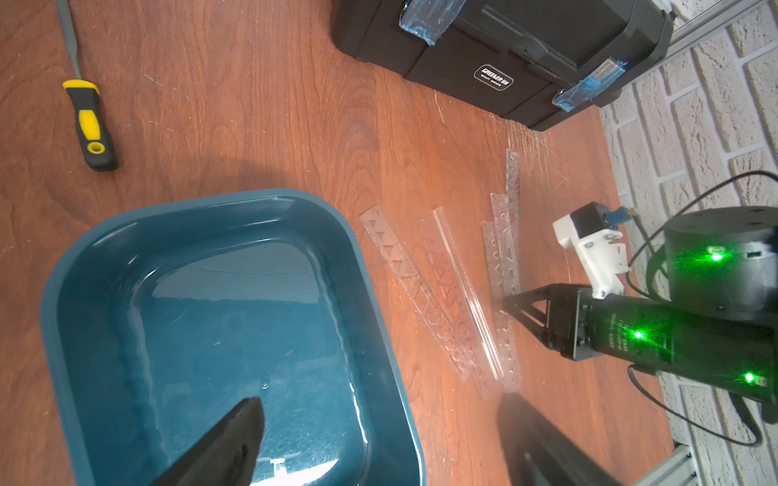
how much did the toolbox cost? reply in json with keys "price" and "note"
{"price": null, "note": "can't tell what the toolbox cost from a photo"}
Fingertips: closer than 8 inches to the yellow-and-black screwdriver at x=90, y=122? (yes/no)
No.
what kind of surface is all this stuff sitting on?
it's all on a reddish-brown surface with a wood-grain look.
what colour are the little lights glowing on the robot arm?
they're glowing green.
